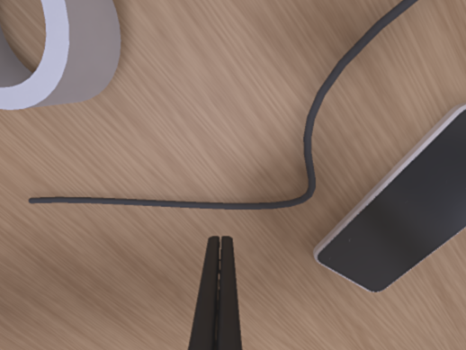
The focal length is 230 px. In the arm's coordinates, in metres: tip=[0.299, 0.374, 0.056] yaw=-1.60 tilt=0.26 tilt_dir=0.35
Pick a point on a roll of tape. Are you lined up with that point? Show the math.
Roll of tape: pixel (68, 45)
Going straight down, the gripper lands at: (234, 176)
Offset right in the picture ≈ -0.080 m
Offset up in the picture ≈ 0.090 m
Picture right, in the arm's axes = (cos(yaw), sin(yaw)) = (cos(-1.60), sin(-1.60)) = (-0.029, -1.000)
Picture up, in the arm's axes = (-sin(yaw), cos(yaw)) = (1.000, -0.029)
Move = offset right × picture right + offset up × picture up = -0.080 × (-0.029, -1.000) + 0.090 × (1.000, -0.029) = (0.092, 0.077) m
Target = tip + move = (0.299, 0.374) + (0.092, 0.077) = (0.391, 0.451) m
Distance to move = √(0.092² + 0.077²) = 0.120 m
Lined up (within 0.02 m)? 0.120 ≥ 0.02, so no
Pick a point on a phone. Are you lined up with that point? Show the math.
Phone: pixel (425, 198)
Going straight down, the gripper lands at: (234, 176)
Offset right in the picture ≈ 0.143 m
Offset up in the picture ≈ -0.011 m
Picture right, in the arm's axes = (cos(yaw), sin(yaw)) = (cos(-1.60), sin(-1.60)) = (-0.029, -1.000)
Picture up, in the arm's axes = (-sin(yaw), cos(yaw)) = (1.000, -0.029)
Move = offset right × picture right + offset up × picture up = 0.143 × (-0.029, -1.000) + (-0.011) × (1.000, -0.029) = (-0.015, -0.143) m
Target = tip + move = (0.299, 0.374) + (-0.015, -0.143) = (0.284, 0.231) m
Distance to move = √((-0.015)² + (-0.143)²) = 0.144 m
Lined up (within 0.02 m)? 0.144 ≥ 0.02, so no
